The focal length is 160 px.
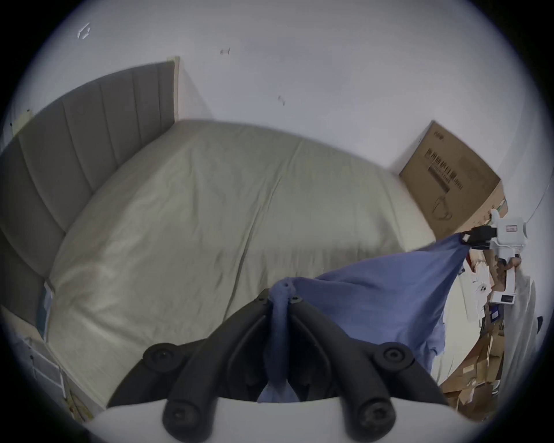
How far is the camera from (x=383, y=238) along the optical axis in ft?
1.51

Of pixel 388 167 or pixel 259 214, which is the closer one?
pixel 259 214

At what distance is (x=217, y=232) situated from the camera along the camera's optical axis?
1.109ft

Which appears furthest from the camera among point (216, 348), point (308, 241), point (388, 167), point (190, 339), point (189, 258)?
point (388, 167)

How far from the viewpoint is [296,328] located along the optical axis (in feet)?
0.24

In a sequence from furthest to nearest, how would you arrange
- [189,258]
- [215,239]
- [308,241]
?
[308,241], [215,239], [189,258]

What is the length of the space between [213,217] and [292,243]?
0.624 feet

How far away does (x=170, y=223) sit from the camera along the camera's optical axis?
319 millimetres

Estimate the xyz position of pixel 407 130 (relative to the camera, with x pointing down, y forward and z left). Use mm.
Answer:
(-559, 687, -791)

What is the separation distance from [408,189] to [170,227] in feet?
4.00

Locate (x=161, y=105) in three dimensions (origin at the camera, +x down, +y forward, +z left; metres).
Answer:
(-0.550, 0.513, 0.546)

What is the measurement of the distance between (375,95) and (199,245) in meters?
1.02

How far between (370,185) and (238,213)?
61.0cm

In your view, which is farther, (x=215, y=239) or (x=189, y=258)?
(x=215, y=239)

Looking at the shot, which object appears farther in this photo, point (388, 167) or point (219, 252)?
point (388, 167)

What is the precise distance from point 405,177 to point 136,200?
4.577ft

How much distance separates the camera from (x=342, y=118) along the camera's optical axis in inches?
28.54

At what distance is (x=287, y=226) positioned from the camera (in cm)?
39.4

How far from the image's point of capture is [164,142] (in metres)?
0.53

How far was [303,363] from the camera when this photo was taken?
67mm

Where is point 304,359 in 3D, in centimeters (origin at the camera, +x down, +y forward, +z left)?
(7.3, 6.6, -1.4)

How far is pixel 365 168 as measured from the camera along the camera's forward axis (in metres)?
0.78

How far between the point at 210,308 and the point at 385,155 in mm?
1166
